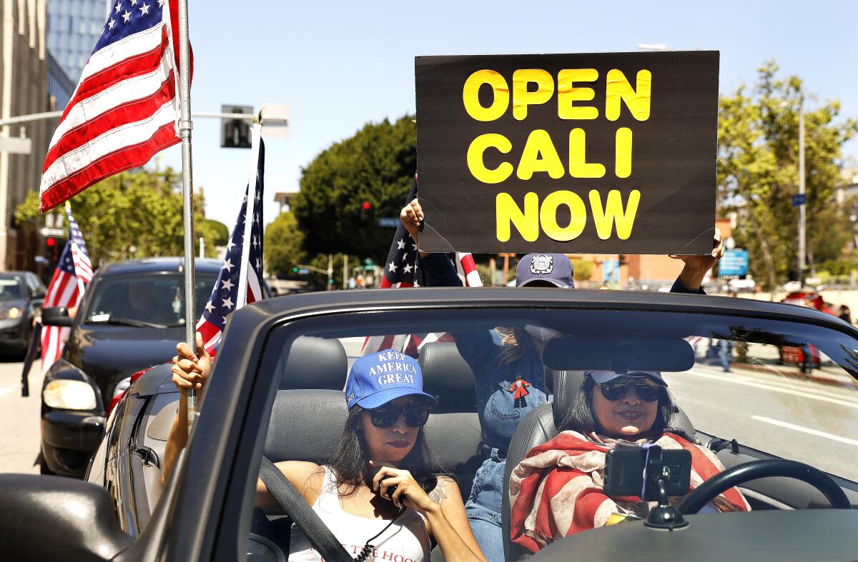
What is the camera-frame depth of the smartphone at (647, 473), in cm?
177.8
